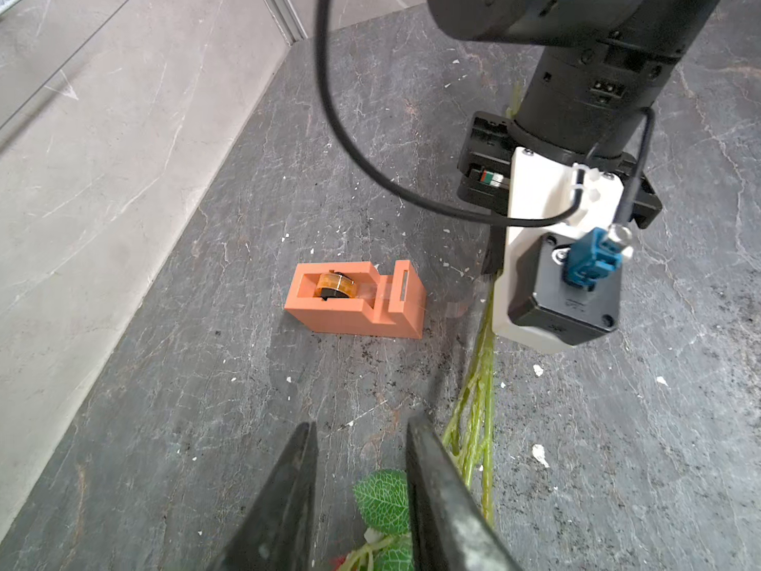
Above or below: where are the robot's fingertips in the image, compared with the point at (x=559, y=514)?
above

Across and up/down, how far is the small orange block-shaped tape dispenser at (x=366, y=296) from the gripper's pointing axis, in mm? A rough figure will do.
right: 6; down: 85

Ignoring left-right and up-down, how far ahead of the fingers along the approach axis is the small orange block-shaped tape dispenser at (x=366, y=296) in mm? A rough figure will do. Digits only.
194

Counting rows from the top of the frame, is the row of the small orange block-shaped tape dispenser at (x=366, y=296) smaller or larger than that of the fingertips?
smaller

